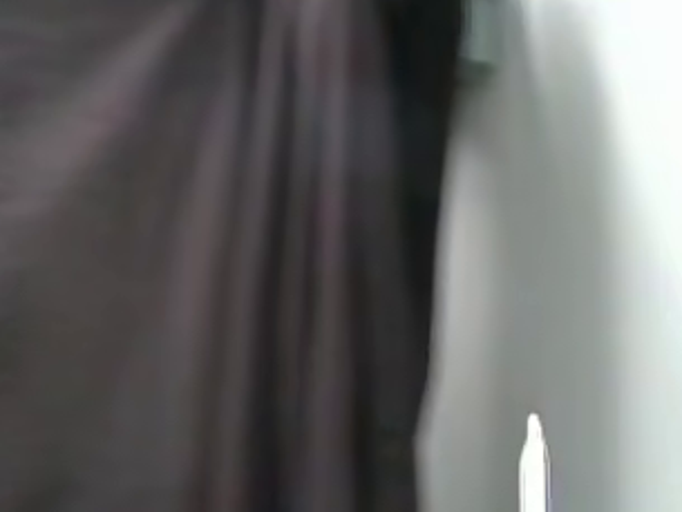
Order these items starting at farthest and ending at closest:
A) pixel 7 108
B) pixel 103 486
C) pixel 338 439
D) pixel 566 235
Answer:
1. pixel 7 108
2. pixel 103 486
3. pixel 566 235
4. pixel 338 439

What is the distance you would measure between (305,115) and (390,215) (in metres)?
0.20

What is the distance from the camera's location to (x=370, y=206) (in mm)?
1089

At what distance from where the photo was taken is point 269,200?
1.24 metres

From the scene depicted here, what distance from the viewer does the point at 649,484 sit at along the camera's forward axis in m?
0.97

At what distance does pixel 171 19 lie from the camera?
55.71 inches

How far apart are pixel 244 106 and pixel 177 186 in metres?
0.15

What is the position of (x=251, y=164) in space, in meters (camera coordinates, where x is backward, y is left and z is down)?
(-1.276, 0.118, -0.123)

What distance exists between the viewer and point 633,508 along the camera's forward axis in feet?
3.25

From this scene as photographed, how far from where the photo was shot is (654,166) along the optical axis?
3.325 ft

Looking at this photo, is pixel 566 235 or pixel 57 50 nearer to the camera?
pixel 566 235

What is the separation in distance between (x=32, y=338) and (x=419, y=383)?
1.963 ft

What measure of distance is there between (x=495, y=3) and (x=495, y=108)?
17.0cm

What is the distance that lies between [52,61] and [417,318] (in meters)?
0.67

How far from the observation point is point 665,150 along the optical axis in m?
0.99

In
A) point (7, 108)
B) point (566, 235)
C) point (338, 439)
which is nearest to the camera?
point (338, 439)

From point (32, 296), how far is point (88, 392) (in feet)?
0.53

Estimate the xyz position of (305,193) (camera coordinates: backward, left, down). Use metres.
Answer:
(-1.168, 0.042, -0.077)

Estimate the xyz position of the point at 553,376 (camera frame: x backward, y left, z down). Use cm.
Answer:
(-119.5, -29.5, 16.7)

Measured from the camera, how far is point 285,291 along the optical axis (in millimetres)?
1156

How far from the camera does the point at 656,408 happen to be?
0.96 meters

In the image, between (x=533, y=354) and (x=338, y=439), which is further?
(x=533, y=354)

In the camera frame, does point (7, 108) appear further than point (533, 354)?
Yes
